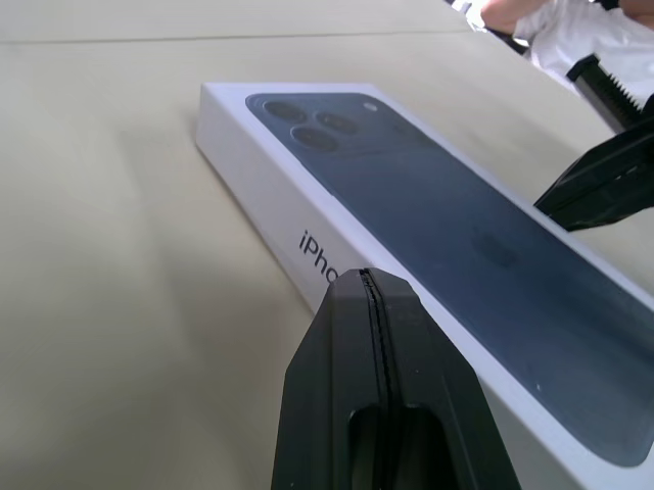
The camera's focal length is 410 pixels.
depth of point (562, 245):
15.4 cm
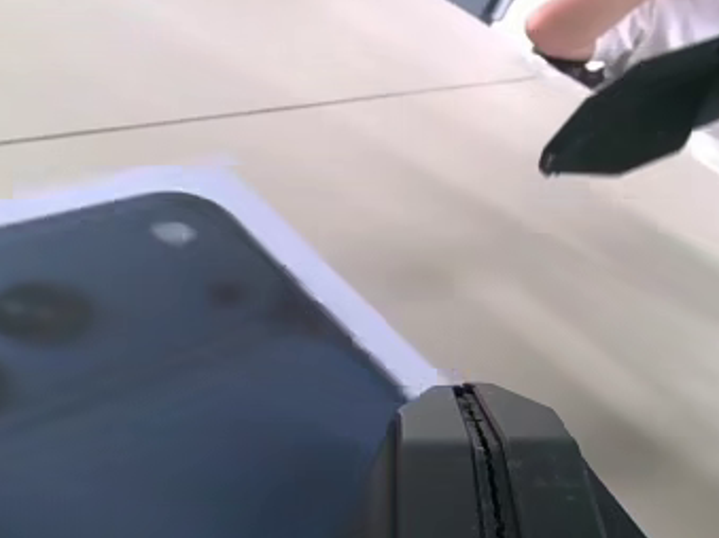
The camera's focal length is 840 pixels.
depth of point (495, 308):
26.9 cm
